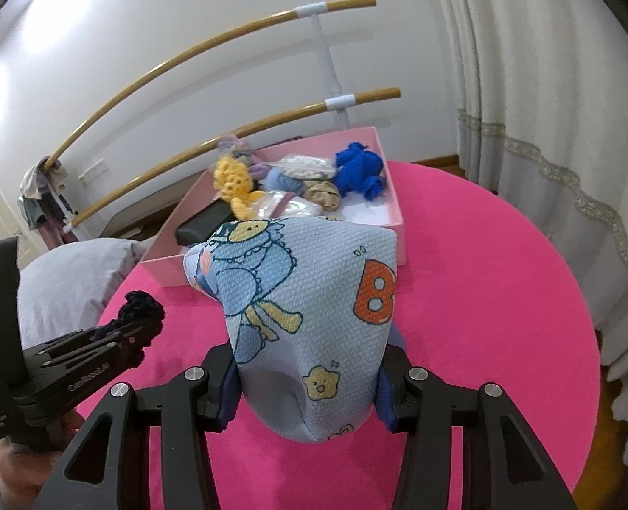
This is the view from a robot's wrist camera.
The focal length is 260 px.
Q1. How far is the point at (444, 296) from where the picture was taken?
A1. 185 mm

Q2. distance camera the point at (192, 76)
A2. 1036 mm

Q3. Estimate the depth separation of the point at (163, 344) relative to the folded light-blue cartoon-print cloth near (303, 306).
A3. 143 mm

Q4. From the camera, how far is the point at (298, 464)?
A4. 125 mm

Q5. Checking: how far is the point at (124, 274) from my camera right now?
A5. 529 mm

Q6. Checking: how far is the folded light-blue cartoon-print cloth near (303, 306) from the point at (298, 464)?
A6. 123 mm

